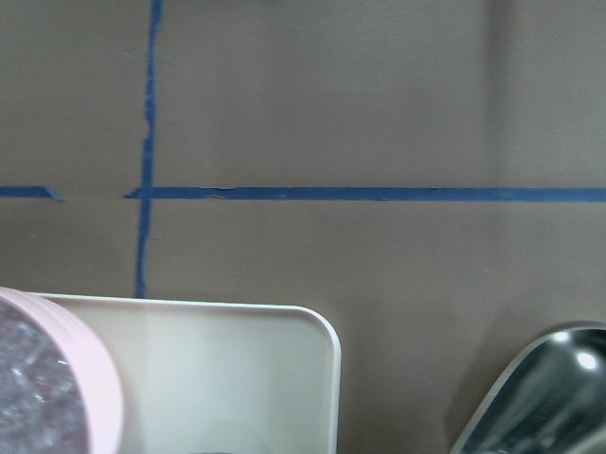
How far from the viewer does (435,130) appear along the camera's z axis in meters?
0.333

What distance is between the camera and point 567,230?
12.55 inches

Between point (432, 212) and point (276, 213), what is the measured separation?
0.120 meters

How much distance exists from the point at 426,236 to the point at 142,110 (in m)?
0.253

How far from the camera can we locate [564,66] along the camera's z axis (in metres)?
0.322

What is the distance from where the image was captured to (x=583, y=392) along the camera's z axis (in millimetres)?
289

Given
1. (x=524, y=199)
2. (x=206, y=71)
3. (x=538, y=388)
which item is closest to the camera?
(x=538, y=388)

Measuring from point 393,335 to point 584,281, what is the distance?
5.63 inches

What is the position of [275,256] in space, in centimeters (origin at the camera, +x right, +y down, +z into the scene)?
(-2.3, 2.5, 34.7)

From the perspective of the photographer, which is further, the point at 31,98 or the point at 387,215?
the point at 31,98

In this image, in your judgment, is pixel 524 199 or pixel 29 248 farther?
pixel 29 248

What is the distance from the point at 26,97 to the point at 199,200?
0.182 meters

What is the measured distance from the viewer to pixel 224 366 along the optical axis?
0.346 m

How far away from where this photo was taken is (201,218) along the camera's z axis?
0.356m

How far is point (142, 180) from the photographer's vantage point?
363mm

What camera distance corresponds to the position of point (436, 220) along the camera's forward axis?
33.1 cm

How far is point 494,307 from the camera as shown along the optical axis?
324mm

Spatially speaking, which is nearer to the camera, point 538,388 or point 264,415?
point 538,388

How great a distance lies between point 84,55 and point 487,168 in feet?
1.126

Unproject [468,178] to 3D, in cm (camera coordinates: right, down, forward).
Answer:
(12.3, -3.6, 32.9)

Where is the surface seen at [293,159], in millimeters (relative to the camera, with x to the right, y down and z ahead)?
(-9, -53, 347)

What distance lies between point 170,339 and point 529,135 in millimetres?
318

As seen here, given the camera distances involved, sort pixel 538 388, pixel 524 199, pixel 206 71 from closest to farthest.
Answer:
pixel 538 388 → pixel 524 199 → pixel 206 71
